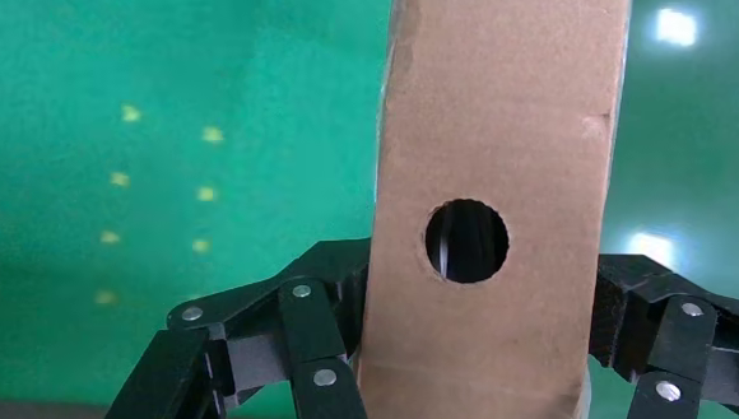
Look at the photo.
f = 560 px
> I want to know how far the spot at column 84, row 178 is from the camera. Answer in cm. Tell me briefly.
Roughly 51.3 centimeters from the viewpoint.
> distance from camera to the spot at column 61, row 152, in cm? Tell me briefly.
Close to 51.1 centimeters.
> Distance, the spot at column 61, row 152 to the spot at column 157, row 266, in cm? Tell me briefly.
It's about 12.8 centimeters.
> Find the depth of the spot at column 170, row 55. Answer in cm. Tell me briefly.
Looks like 53.9 centimeters.
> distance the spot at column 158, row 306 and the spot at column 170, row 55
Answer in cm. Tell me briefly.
About 23.1 centimeters, straight-line.
